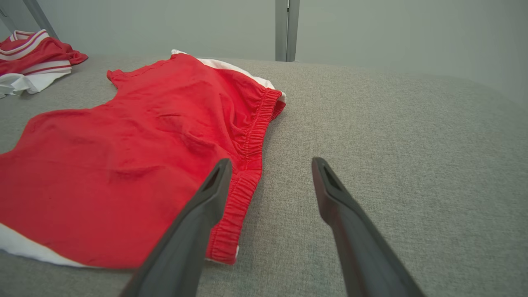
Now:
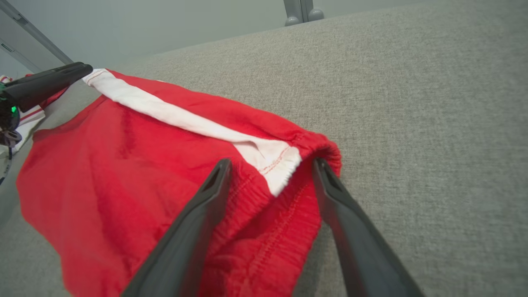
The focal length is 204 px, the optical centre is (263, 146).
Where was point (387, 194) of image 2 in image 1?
[341, 129]
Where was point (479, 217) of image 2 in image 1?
[378, 138]
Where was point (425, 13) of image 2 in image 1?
[363, 69]
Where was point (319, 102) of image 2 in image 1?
[309, 94]
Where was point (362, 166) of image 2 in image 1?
[330, 119]
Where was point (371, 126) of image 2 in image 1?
[335, 106]
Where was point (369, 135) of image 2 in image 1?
[334, 109]
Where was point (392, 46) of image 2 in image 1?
[345, 79]
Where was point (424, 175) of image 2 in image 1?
[357, 124]
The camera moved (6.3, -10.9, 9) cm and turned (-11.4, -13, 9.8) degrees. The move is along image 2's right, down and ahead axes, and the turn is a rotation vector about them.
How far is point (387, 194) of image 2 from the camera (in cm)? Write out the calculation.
Same point in image 1: (341, 129)
Lens distortion: small
With the camera's turn undone = (341, 129) rotated by (11.4, 13, -9.8) degrees = (397, 62)
Parallax in y = 62 - 194 = -132 px
Pixels from centre = 62 - 146 = -84 px
Depth = (focal length * move down - pixels from centre * move ahead) / parallax = (204 * (-10.9) - (-84) * 9) / (-132) = (-2223.6 - (-756)) / (-132) = -1467.6 / (-132) = 11.1 cm
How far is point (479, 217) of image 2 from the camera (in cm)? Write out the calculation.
Same point in image 1: (378, 138)
Lens distortion: too large to triangulate
Depth: about 9.2 cm
